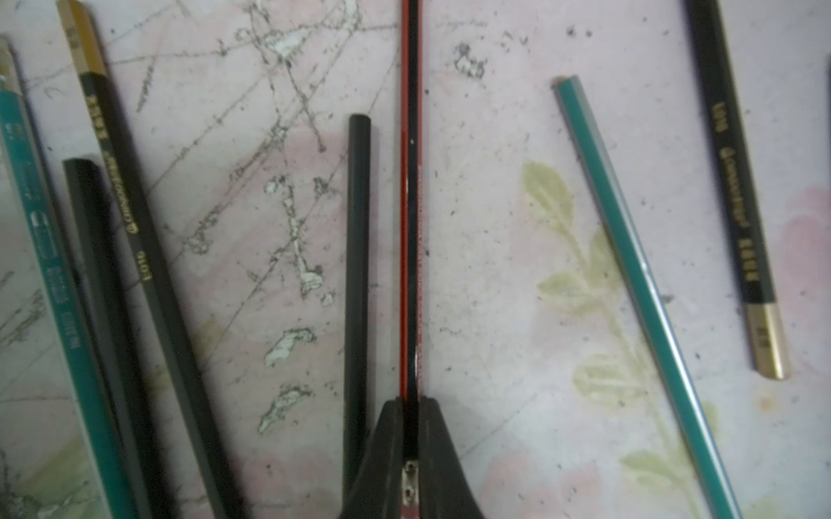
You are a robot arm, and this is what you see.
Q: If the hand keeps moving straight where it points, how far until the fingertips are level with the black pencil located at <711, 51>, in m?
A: 0.058 metres
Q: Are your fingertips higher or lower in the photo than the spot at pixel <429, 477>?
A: higher
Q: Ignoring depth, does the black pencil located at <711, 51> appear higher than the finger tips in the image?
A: yes
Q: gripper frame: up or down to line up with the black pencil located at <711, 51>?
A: up
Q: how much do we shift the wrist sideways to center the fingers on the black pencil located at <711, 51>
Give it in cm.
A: right 10.5 centimetres
